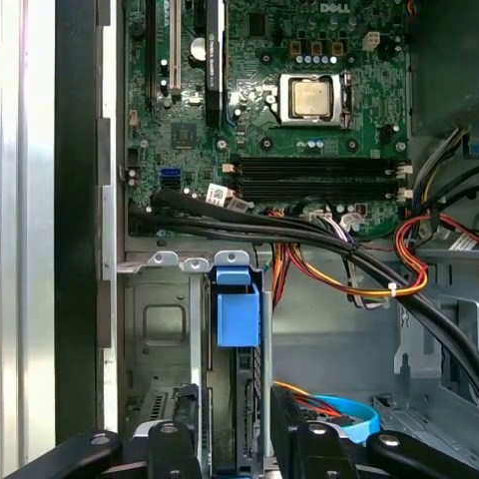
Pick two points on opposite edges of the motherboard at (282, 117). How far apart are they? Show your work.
Physical size ≈ 24.4 cm
Edge pixels: (128, 117), (406, 117)
Size in pixels = 406 - 128 = 278 px
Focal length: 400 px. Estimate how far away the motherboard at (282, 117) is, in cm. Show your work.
Distance from the camera = focal length × physical size / size in pixels = 400 × 24.4 / 278 = 35.1 cm
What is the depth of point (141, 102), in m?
0.337
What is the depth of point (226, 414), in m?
0.202
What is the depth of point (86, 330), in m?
0.177
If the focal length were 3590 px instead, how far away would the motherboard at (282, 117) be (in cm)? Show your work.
Distance from the camera = focal length × physical size / size in pixels = 3590 × 24.4 / 278 = 315.1 cm
